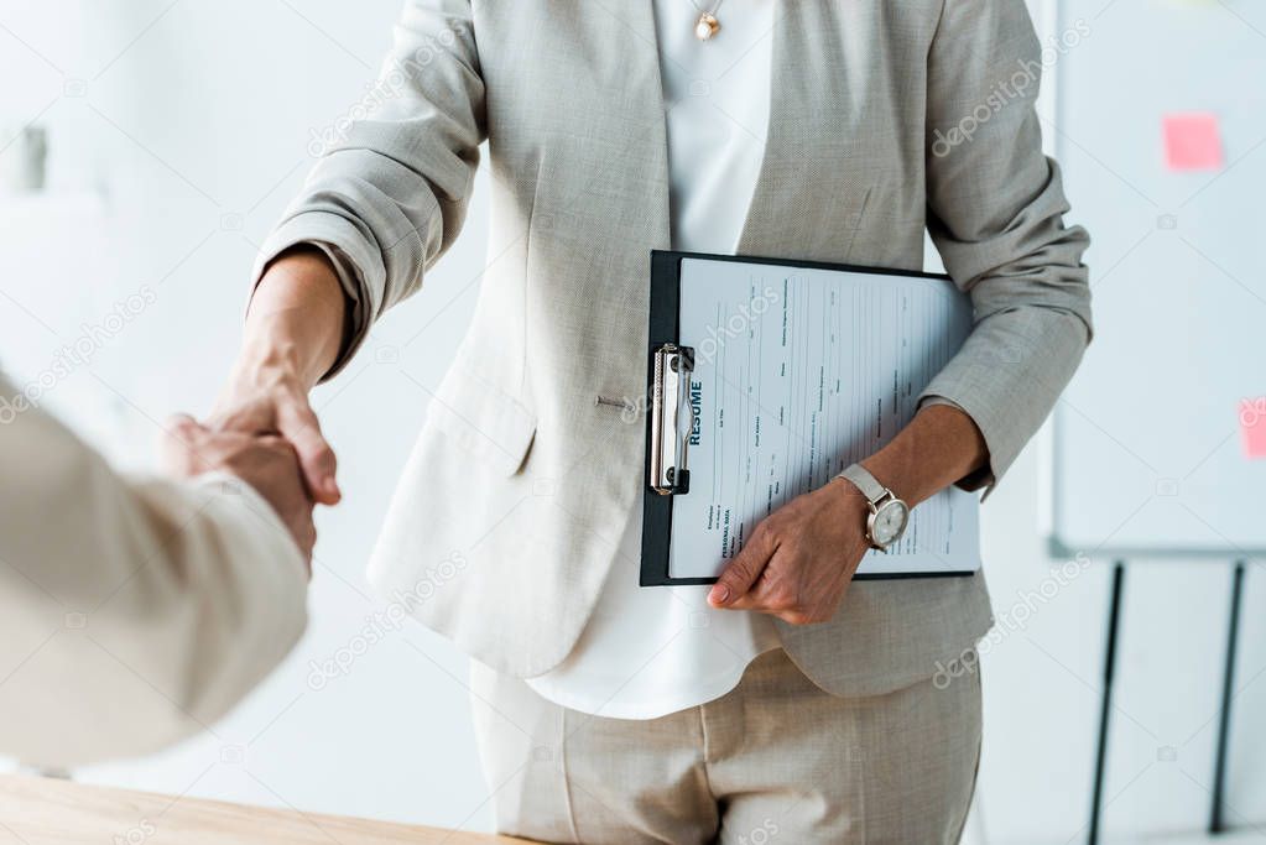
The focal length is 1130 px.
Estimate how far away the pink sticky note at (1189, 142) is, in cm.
195.9
